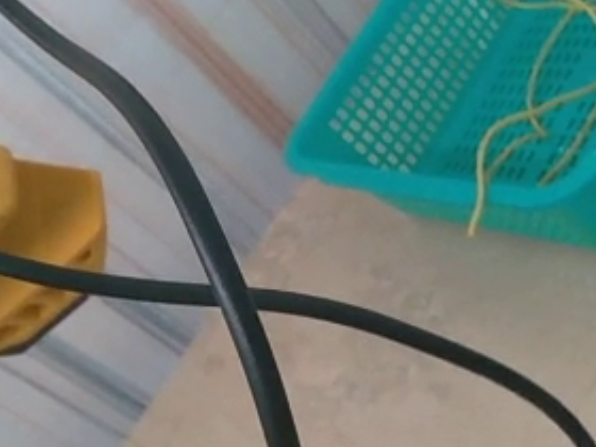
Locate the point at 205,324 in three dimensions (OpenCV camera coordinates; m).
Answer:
(-0.082, 0.090, 0.743)

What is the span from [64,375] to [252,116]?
301 mm

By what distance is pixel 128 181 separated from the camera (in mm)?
759

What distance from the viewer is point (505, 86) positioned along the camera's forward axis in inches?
25.90

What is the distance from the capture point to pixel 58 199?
19.6cm

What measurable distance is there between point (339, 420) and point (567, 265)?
18.4cm

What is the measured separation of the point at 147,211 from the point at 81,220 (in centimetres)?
58.2

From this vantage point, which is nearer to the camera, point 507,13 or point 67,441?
point 507,13

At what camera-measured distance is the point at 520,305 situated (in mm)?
531

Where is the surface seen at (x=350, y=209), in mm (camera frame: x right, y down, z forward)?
(44, -11, 707)

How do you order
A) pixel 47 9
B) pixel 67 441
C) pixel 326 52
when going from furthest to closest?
pixel 326 52, pixel 67 441, pixel 47 9

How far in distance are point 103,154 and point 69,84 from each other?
67 mm

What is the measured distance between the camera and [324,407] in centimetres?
58.9

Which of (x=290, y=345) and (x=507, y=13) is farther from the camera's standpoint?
(x=507, y=13)

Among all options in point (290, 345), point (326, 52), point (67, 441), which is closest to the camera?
point (290, 345)

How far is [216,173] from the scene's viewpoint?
808mm

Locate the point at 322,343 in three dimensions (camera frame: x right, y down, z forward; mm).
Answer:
(19, 91, 630)

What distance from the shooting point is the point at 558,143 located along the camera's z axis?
1.921ft

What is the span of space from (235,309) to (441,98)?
1.981 feet

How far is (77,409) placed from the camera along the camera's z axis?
761 mm

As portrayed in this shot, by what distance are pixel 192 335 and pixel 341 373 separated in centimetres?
25.8

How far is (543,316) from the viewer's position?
1.687 feet
